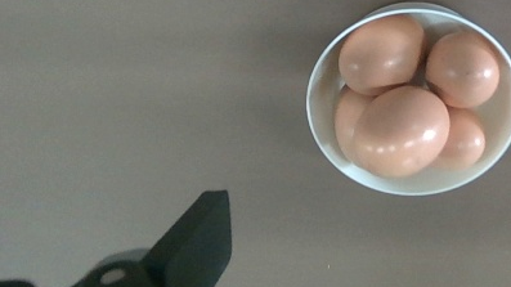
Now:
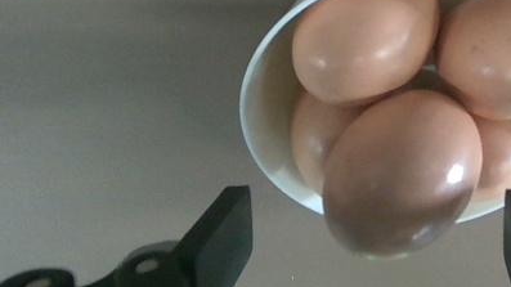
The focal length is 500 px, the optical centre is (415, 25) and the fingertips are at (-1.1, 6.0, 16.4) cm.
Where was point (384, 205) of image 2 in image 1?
[387, 146]
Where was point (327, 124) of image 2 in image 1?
[356, 110]
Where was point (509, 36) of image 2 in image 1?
[465, 53]
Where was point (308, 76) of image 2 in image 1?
[347, 75]
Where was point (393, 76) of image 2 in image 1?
[395, 75]
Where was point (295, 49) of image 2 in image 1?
[340, 60]
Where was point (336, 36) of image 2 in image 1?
[364, 51]
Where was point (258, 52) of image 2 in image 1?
[318, 62]
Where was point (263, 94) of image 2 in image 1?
[320, 92]
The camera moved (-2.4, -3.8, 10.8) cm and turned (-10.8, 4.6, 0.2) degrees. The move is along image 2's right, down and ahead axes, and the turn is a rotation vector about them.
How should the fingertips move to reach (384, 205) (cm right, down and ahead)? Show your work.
Match in image 1: (387, 146)
Lens distortion: small
Corrected for the turn = (387, 146) rotated by (10.8, -4.6, -0.2) degrees = (348, 50)
Disparity in y = 50 - 205 = -155 px
Pixels from centre = 50 - 25 = 25 px
Depth = (focal length * move down - pixels from centre * move ahead) / disparity = (500 * (-3.8) - 25 * 10.8) / (-155) = (-1900 - 270) / (-155) = -2170 / (-155) = 14.0 cm
Right of the camera = (x - centre x) * depth / focal length = (384 - 415) * 14.0 / 500 = -0.9 cm
Down from the camera = (y - centre y) * depth / focal length = (205 - 25) * 14.0 / 500 = 5.0 cm
Offset = (right, down, depth) - fingertips = (-0.9, 5.0, 14.0) - (-1.1, 6.0, 16.4) = (0.2, -1.0, -2.4) cm
Between the fingers? maybe
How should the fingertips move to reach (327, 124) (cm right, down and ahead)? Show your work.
Match in image 1: (356, 110)
Lens distortion: small
Corrected for the turn = (356, 110) rotated by (10.8, -4.6, -0.2) degrees = (316, 16)
Disparity in y = 16 - 124 = -108 px
Pixels from centre = 16 - 25 = -9 px
Depth = (focal length * move down - pixels from centre * move ahead) / disparity = (500 * (-3.8) - (-9) * 10.8) / (-108) = (-1900 - (-97.2)) / (-108) = -1802.8 / (-108) = 16.7 cm
Right of the camera = (x - centre x) * depth / focal length = (327 - 415) * 16.7 / 500 = -2.9 cm
Down from the camera = (y - centre y) * depth / focal length = (124 - 25) * 16.7 / 500 = 3.3 cm
Offset = (right, down, depth) - fingertips = (-2.9, 3.3, 16.7) - (-1.1, 6.0, 16.4) = (-1.8, -2.7, 0.3) cm
Between the fingers? no
